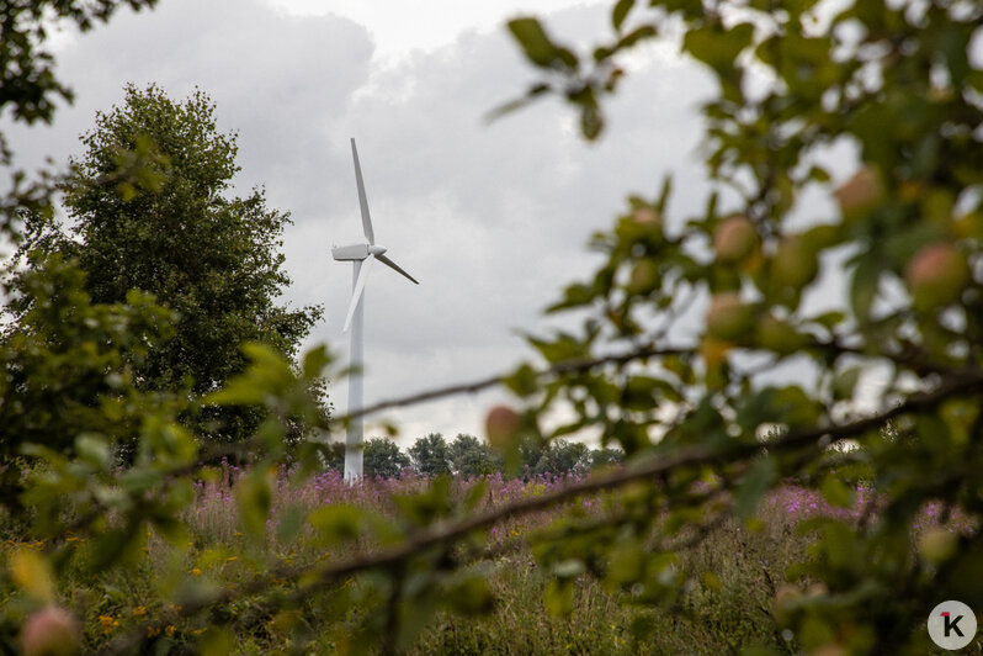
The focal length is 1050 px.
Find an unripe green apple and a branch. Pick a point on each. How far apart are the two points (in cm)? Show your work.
Unripe green apple: at (936, 275), depth ~ 95.2 cm
Branch: at (501, 377), depth ~ 99.8 cm
Offset in the image plane ~ 40.4 cm
Depth offset = 99.8 - 95.2 = 4.6 cm
Total distance = sqrt(offset in the image plane**2 + depth offset**2) = sqrt(40.4**2 + 4.6**2) = 40.7 cm
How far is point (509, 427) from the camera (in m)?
1.001
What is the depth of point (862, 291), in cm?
95.6
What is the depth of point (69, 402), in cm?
118.5
